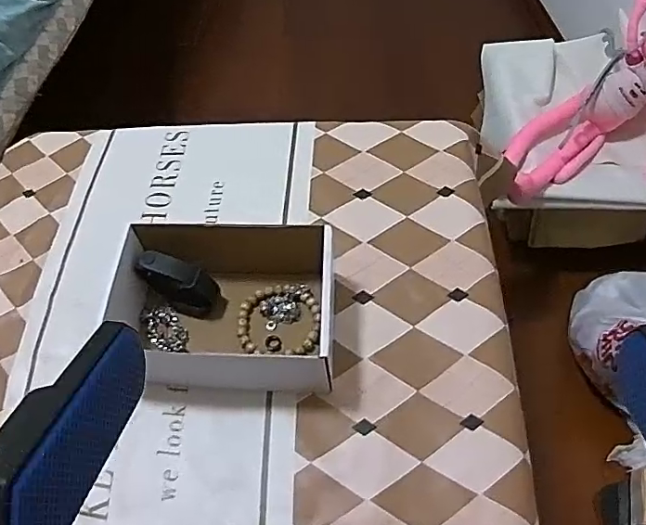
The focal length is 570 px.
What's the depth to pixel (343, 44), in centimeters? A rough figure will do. 146
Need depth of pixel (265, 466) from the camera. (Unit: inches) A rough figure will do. 17
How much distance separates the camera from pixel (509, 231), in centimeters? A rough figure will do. 99
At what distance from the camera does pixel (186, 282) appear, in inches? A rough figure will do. 18
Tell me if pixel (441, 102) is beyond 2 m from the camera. no
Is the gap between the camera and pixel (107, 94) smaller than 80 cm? no
